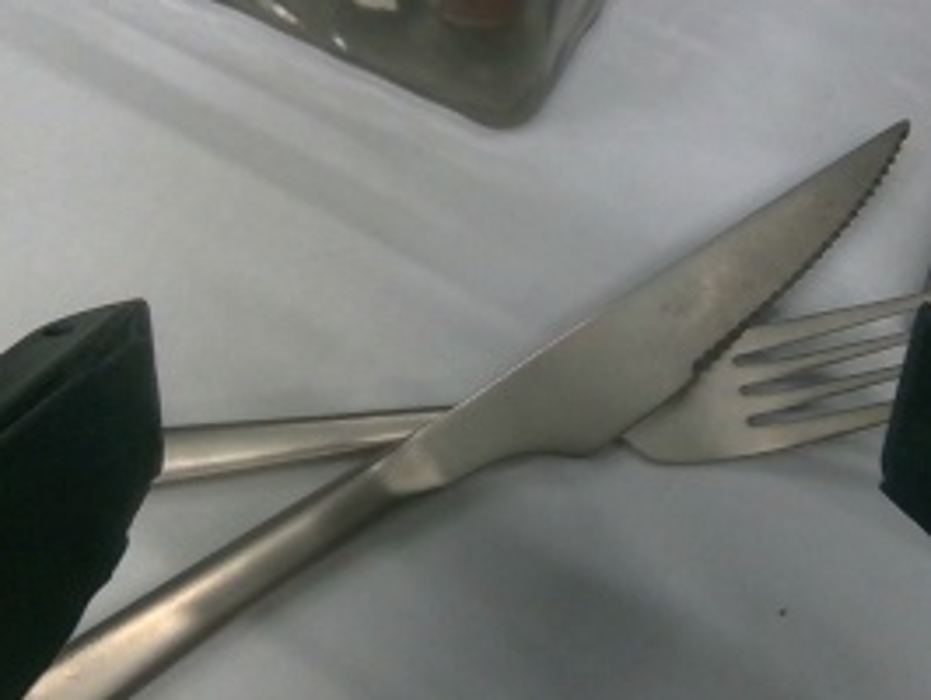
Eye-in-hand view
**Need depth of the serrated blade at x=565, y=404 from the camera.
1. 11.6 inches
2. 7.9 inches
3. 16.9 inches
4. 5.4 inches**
4

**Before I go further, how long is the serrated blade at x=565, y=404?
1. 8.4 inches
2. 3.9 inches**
2

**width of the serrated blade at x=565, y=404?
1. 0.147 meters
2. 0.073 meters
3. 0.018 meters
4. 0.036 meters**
3

